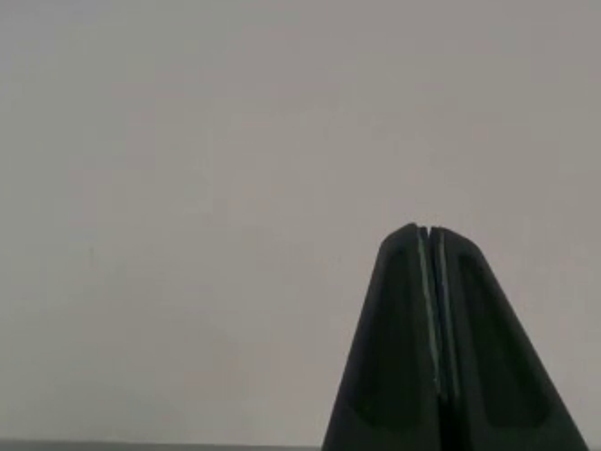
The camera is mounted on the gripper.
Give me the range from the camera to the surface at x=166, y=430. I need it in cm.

Approx. 31.7 centimetres

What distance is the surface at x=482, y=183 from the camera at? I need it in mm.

Approx. 419 millimetres

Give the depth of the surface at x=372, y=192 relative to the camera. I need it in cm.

Approx. 42.3 centimetres

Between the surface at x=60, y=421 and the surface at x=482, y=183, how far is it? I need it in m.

Approx. 0.306 metres

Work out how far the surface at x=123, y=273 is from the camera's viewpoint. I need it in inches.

Approx. 15.4 inches

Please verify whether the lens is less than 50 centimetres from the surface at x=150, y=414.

Yes

